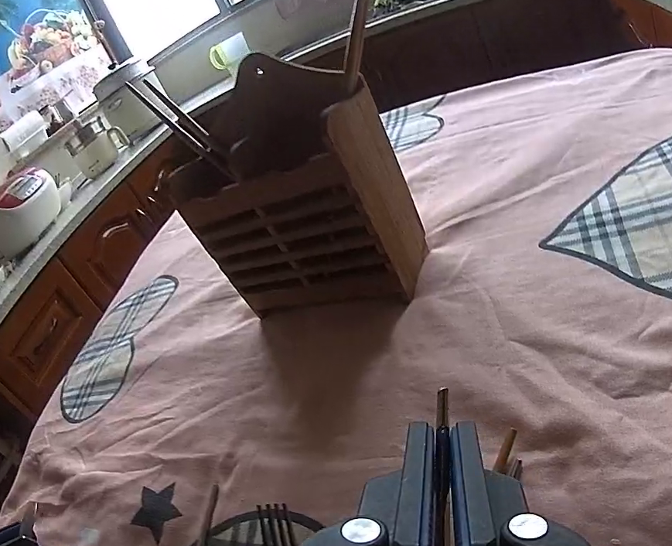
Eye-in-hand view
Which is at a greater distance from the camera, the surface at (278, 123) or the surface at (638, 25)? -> The surface at (638, 25).
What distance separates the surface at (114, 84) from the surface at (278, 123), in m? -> 1.691 metres.
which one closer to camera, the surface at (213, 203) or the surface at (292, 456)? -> The surface at (292, 456).
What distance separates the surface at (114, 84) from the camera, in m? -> 1.642 metres.
